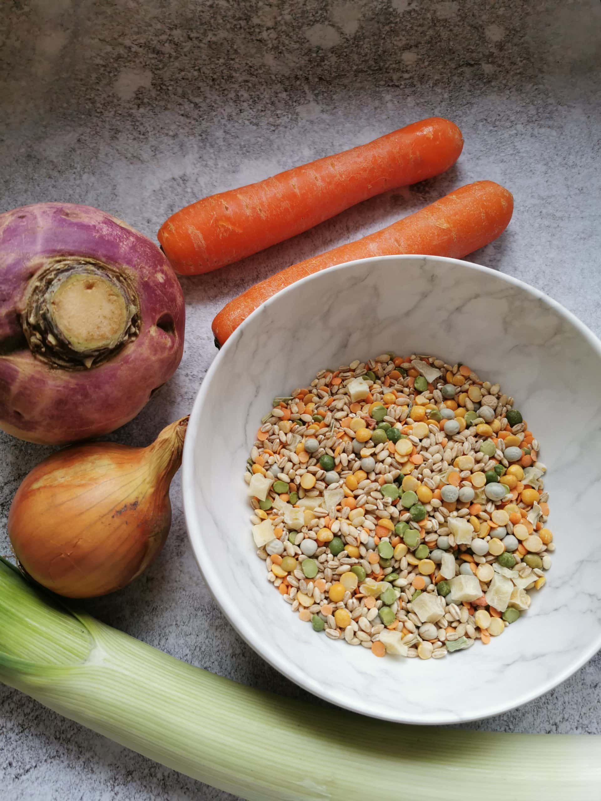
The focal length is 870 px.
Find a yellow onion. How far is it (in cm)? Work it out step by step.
Location: (96, 513)
Edge pixels: (26, 569), (187, 419)
Size in the image = √((187 − 26)² + (569 − 419)²) = 220 px
Real size ≈ 9.4 cm
Depth = focal length × real size ÷ size in the image = 870 × 9.4 ÷ 220 = 37.2 cm
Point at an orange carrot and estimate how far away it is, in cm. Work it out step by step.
Location: (305, 196)
Edge pixels: (165, 252), (461, 134)
Size in the image = √((461 − 165)² + (252 − 134)²) = 319 px
Real size ≈ 15.5 cm
Depth = focal length × real size ÷ size in the image = 870 × 15.5 ÷ 319 = 42.3 cm
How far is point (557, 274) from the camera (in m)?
0.430
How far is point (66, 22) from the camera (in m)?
0.418
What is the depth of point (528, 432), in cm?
39.1
